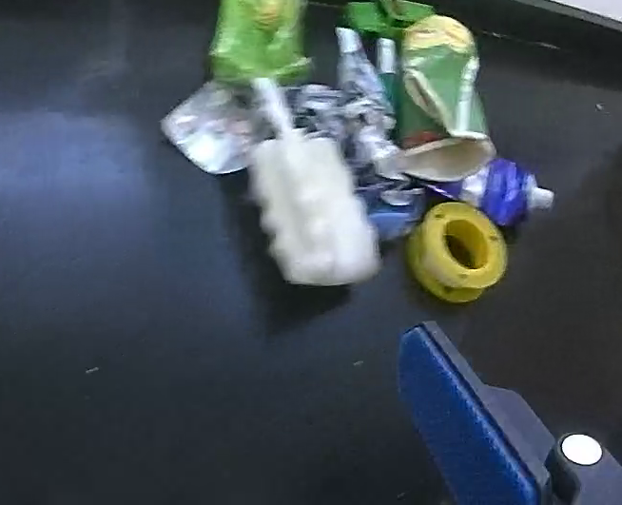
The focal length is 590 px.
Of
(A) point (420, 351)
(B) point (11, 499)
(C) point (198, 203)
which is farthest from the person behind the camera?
(C) point (198, 203)

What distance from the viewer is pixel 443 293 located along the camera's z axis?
1.076ft

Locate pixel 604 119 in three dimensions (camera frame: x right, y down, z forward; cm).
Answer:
(28.4, -11.0, 49.4)

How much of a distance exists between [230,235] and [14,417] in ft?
0.470

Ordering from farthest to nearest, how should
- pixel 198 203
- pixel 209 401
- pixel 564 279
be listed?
pixel 564 279, pixel 198 203, pixel 209 401

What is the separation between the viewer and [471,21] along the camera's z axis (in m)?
0.481

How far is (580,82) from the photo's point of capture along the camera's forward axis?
20.17 inches

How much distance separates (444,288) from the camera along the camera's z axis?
0.326m

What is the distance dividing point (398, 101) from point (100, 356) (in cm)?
24.2

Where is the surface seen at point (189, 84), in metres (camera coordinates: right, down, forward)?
(-0.074, -0.105, 0.350)

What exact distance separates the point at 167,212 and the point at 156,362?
0.272ft

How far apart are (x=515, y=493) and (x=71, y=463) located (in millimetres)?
202

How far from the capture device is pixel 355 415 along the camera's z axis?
28.1 cm

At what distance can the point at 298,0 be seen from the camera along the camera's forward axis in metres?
0.350

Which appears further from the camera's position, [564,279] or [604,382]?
[564,279]

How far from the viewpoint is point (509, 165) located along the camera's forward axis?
381 mm

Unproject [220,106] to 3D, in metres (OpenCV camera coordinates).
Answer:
(-0.053, -0.086, 0.335)

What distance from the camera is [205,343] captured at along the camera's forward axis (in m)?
0.273

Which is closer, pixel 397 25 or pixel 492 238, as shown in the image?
pixel 492 238

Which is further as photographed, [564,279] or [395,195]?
[564,279]

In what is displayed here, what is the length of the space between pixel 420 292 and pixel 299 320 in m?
0.076

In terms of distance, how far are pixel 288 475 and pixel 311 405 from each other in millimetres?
36

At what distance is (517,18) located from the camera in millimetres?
488
